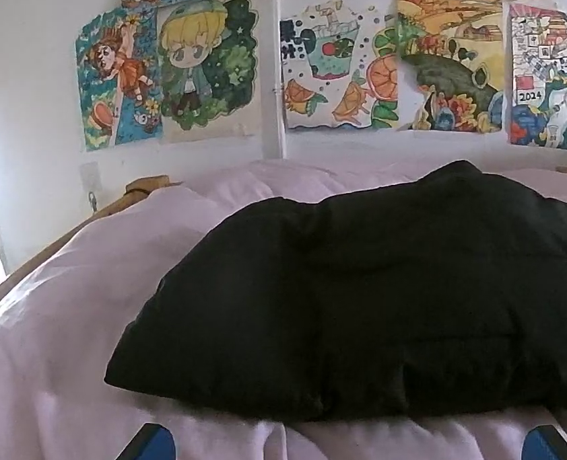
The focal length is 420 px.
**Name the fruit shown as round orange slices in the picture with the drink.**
Citrus fruit, like oranges

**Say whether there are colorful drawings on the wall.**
Yes, there are.

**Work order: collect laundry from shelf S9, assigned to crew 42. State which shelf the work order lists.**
The work order lists shelf S9.

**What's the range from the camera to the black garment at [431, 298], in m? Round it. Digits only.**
0.22

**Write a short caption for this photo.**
Dark fabric item on a bed below colorful artwork

